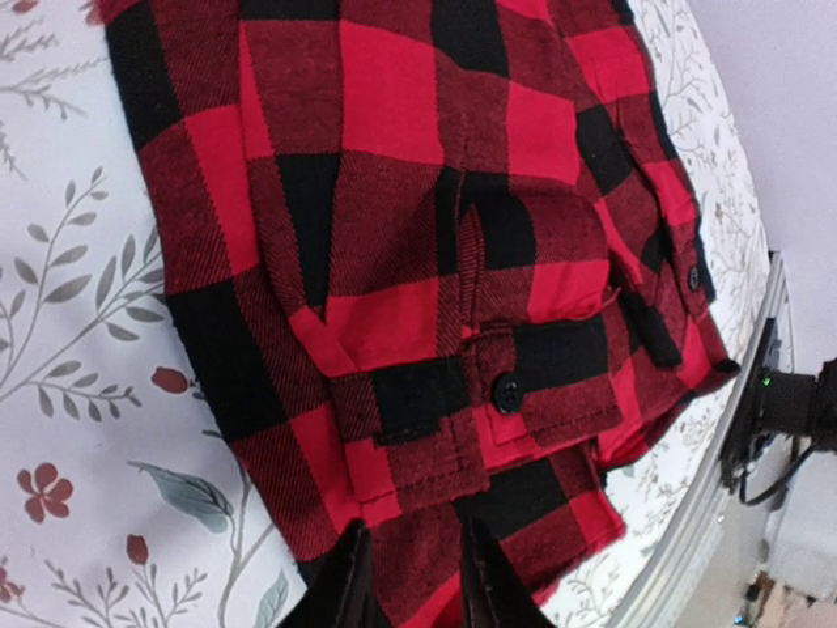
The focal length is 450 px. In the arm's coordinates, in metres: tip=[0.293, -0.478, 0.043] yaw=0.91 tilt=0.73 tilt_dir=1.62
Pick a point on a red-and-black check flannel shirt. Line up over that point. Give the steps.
Red-and-black check flannel shirt: at (440, 287)
Going straight down, the gripper lands at: (377, 506)
Error right in the picture ≈ 0.016 m
Error up in the picture ≈ 0.057 m
Picture right, in the arm's axes = (cos(yaw), sin(yaw)) = (cos(0.91), sin(0.91)) = (0.614, 0.790)
Picture up, in the arm's axes = (-sin(yaw), cos(yaw)) = (-0.790, 0.614)
Move = error right × picture right + error up × picture up = 0.016 × (0.614, 0.790) + 0.057 × (-0.790, 0.614) = (-0.035, 0.048) m
Goal = tip + move = (0.293, -0.478) + (-0.035, 0.048) = (0.258, -0.430) m
Distance to move = √((-0.035)² + 0.048²) = 0.059 m
Lined up before the move (within 0.02 m)? 0.059 ≥ 0.02, so no
